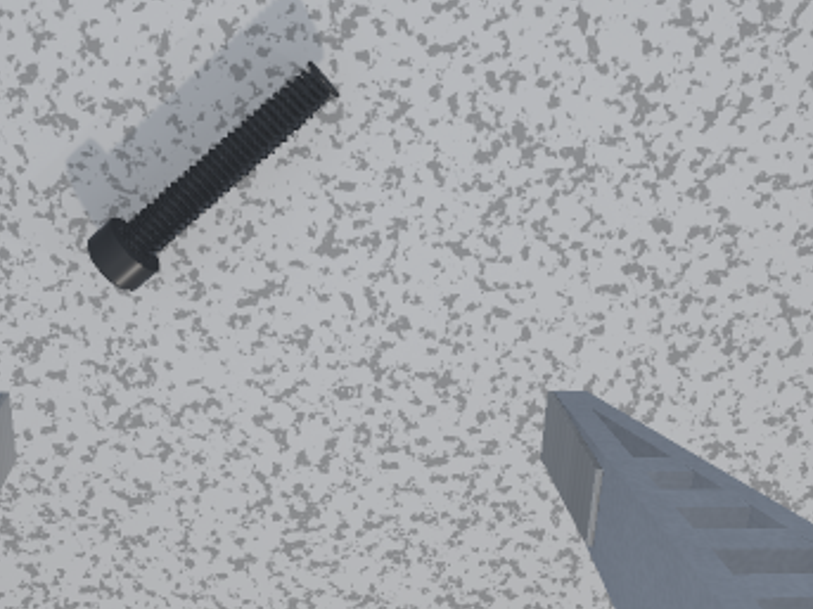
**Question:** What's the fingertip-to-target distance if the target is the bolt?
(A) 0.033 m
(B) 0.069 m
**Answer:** B

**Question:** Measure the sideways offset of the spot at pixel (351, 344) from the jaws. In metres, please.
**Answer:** Right by 0.018 m

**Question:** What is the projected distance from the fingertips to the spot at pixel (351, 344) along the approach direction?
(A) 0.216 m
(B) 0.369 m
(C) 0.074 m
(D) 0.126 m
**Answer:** C

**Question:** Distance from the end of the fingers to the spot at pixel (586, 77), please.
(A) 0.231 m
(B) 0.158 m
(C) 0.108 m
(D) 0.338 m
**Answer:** C

